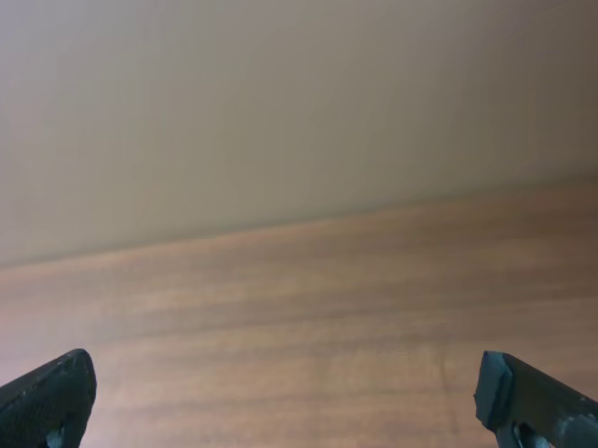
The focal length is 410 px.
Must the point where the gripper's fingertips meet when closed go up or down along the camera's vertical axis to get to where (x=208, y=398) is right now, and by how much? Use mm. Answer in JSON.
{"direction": "down", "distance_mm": 124}

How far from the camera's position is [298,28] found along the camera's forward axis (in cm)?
52.8

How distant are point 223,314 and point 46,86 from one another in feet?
1.381

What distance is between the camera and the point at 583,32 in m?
0.522

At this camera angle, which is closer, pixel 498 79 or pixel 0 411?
pixel 0 411

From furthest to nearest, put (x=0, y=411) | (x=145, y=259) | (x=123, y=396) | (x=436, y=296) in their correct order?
(x=145, y=259) > (x=436, y=296) > (x=123, y=396) > (x=0, y=411)

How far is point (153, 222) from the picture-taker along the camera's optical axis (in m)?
0.670

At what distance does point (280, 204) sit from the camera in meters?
0.649

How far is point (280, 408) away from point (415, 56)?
18.26 inches

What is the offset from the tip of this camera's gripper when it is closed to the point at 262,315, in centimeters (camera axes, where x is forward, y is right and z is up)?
(36.3, -4.0, -6.9)

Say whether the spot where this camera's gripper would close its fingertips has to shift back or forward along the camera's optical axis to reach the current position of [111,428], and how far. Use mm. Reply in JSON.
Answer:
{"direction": "forward", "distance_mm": 260}

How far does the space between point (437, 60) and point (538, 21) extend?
130mm

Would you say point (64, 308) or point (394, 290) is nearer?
point (394, 290)

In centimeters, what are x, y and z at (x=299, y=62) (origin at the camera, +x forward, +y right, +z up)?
(54.8, 0.1, 21.9)

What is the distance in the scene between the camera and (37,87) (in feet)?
1.873

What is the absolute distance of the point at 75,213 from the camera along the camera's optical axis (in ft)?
2.186

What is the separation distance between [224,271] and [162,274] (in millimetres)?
99

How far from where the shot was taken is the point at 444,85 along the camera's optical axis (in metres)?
0.557

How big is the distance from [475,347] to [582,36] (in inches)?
17.46

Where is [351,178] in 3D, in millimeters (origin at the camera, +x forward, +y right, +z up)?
(625, 82, 70)

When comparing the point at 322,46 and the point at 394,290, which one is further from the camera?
the point at 322,46

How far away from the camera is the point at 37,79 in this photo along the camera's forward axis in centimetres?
56.5

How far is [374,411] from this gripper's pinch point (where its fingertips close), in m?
0.264

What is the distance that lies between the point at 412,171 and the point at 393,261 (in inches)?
7.05

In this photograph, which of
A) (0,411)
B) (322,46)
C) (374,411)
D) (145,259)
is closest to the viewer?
(0,411)

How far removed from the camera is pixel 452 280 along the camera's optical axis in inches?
17.72

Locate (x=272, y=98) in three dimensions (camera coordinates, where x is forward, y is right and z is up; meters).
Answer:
(0.571, -0.038, 0.177)
